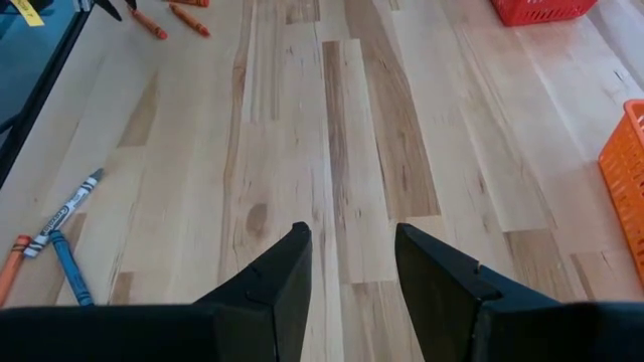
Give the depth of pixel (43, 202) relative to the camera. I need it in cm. It's roughly 29.7 cm from the lens.
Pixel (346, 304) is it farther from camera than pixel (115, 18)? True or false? false
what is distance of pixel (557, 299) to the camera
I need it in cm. About 23.1 cm.
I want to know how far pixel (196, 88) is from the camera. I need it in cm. 35.8 cm.
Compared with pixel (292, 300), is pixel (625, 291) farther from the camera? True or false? true
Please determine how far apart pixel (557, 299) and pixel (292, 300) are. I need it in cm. About 24.3 cm, straight-line.
